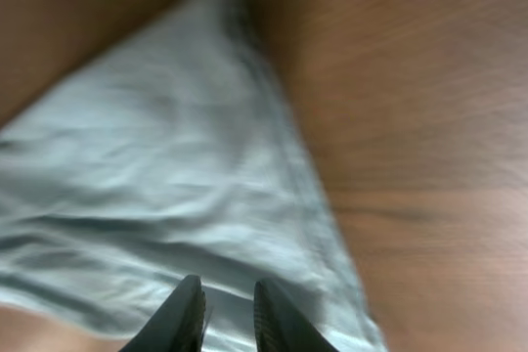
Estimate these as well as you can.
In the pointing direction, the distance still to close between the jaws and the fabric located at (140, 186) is 6.0 centimetres.
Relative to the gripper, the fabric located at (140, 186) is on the left.
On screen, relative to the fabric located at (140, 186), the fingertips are lower.
